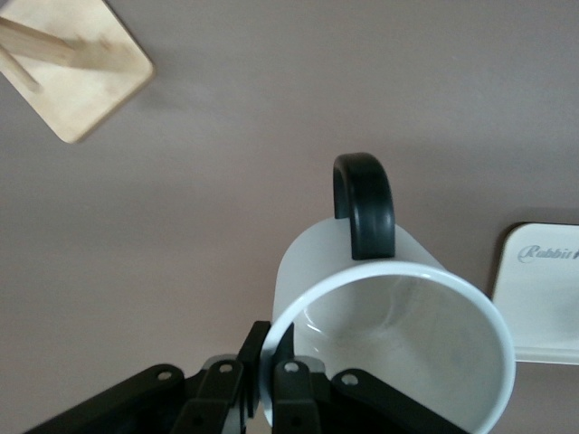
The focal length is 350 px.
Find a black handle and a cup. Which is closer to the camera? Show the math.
Black handle: at (363, 196), depth ≈ 12.3 cm
Cup: at (371, 303), depth ≈ 20.7 cm
Comparison: 12.3 < 20.7
Closer to the camera: black handle
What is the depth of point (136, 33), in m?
0.437
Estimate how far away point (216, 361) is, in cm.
12.3
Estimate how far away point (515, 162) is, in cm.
47.0
